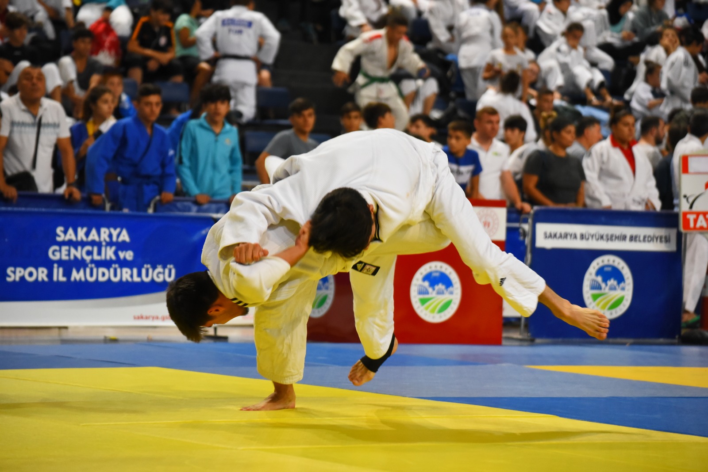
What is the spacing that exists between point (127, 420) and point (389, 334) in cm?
192

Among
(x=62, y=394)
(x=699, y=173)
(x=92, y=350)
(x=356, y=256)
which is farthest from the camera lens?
(x=699, y=173)

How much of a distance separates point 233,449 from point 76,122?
11280 millimetres

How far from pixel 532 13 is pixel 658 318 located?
41.5ft

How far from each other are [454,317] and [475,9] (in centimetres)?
1094

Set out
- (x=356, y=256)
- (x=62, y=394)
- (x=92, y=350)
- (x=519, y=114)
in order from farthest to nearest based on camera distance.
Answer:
1. (x=519, y=114)
2. (x=92, y=350)
3. (x=62, y=394)
4. (x=356, y=256)

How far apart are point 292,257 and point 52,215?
6999mm

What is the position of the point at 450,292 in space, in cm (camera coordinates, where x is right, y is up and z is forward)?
(79, -46, 1370)

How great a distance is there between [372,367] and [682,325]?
8.11 m

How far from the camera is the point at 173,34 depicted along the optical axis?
20.6 metres

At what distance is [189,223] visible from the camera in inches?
535

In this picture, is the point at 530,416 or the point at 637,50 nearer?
the point at 530,416

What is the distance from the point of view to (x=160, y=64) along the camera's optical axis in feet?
67.5

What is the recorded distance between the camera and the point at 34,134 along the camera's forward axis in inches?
584

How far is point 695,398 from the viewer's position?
333 inches

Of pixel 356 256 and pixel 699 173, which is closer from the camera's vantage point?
pixel 356 256

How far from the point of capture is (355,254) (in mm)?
6238

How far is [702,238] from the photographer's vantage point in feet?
49.3

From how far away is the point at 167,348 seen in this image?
1217 centimetres

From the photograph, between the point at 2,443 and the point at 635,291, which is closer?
the point at 2,443

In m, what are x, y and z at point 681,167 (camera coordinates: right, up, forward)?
(2.80, 0.58, 14.39)

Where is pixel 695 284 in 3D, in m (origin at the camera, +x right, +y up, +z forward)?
(3.06, -0.43, 15.12)

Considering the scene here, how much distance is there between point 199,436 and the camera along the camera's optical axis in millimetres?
5750
